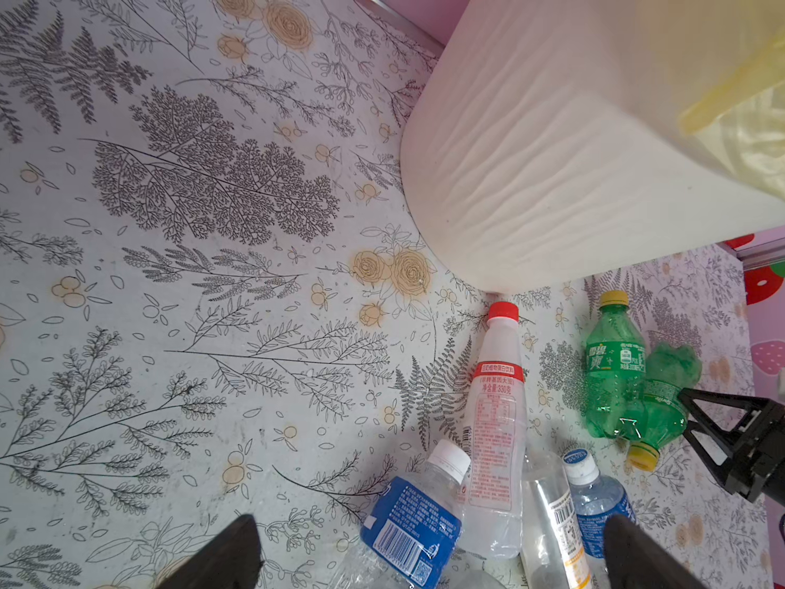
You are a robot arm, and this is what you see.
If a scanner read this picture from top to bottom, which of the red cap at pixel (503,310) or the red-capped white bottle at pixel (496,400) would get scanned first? the red cap
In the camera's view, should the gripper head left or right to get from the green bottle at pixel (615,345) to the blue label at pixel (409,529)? left
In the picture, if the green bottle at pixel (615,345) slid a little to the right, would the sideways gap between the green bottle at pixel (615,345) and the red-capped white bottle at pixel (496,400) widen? yes
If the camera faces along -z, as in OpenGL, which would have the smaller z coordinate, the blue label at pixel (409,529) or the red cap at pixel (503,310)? the red cap
